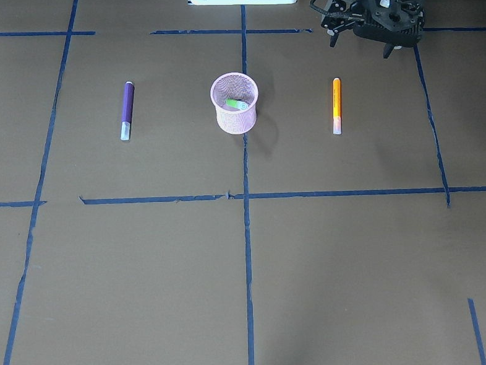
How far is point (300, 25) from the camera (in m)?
1.015
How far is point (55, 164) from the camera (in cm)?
84.5
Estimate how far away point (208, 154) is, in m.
0.865
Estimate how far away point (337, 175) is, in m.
0.858
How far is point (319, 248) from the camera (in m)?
0.801
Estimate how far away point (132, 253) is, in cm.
78.2
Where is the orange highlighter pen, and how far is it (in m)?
(336, 85), 0.936 m
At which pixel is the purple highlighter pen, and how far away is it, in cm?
(128, 106), 89.3 cm
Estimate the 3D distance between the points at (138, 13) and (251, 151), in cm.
44.5
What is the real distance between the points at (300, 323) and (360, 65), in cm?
55.9
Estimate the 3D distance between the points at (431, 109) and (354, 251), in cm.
35.9
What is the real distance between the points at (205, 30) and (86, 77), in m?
0.282
